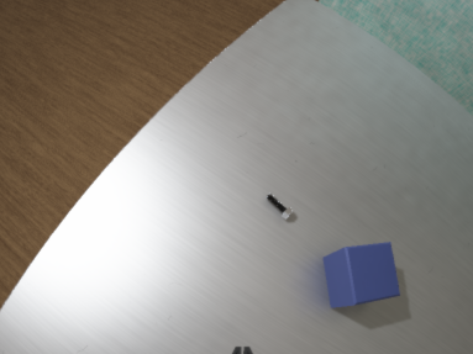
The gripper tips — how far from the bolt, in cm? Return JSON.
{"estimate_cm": 15.2}

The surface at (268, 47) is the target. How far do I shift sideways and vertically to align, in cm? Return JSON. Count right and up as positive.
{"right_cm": 2.6, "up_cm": 19.7}

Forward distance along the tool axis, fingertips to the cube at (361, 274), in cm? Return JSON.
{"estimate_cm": 9.3}

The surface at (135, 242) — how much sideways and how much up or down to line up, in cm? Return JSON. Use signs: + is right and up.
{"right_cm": -8.2, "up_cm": 1.5}

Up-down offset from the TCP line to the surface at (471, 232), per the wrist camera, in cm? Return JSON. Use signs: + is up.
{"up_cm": 0.5}

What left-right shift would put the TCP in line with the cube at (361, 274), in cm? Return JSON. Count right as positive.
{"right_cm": 8.3}

